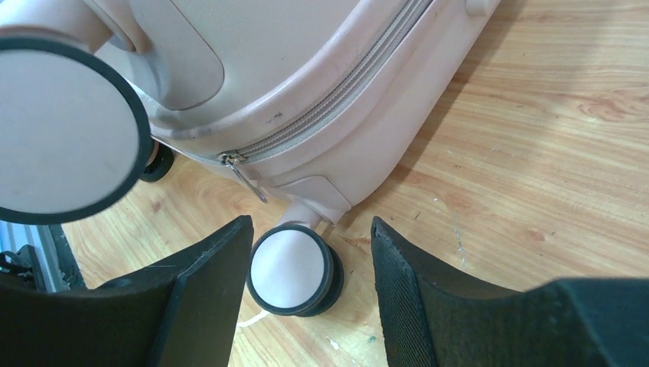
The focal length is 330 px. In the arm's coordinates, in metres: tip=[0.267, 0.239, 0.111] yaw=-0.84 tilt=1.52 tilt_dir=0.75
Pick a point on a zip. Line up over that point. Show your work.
Zip: pixel (311, 121)
Spot straight below the gripper: (375, 290)
Gap right in the image ≈ 0.007 m, ignoring height (the point only appears left of the landing spot because of the viewpoint)
Gap up in the image ≈ 0.050 m
Image right, in the arm's axes = (cos(yaw), sin(yaw)) = (cos(-0.84), sin(-0.84)) = (0.667, -0.745)
Image up, in the arm's axes = (-sin(yaw), cos(yaw)) = (0.745, 0.667)
Move = gap right × image right + gap up × image up = 0.007 × (0.667, -0.745) + 0.050 × (0.745, 0.667) = (0.042, 0.028) m
Target = tip + move = (0.267, 0.239) + (0.042, 0.028) = (0.309, 0.267) m
Length of the move = √(0.042² + 0.028²) = 0.050 m
Already lined up (within 0.02 m)? 0.050 ≥ 0.02, so no
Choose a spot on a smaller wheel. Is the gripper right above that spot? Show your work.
Smaller wheel: pixel (158, 167)
Spot straight below the gripper: (375, 290)
Gap right in the image ≈ -0.251 m
Gap up in the image ≈ 0.180 m
Image right, in the arm's axes = (cos(yaw), sin(yaw)) = (cos(-0.84), sin(-0.84)) = (0.667, -0.745)
Image up, in the arm's axes = (-sin(yaw), cos(yaw)) = (0.745, 0.667)
Move = gap right × image right + gap up × image up = -0.251 × (0.667, -0.745) + 0.180 × (0.745, 0.667) = (-0.033, 0.307) m
Target = tip + move = (0.267, 0.239) + (-0.033, 0.307) = (0.234, 0.546) m
Length of the move = √((-0.033)² + 0.307²) = 0.309 m
Lined up (within 0.02 m)? 0.309 ≥ 0.02, so no
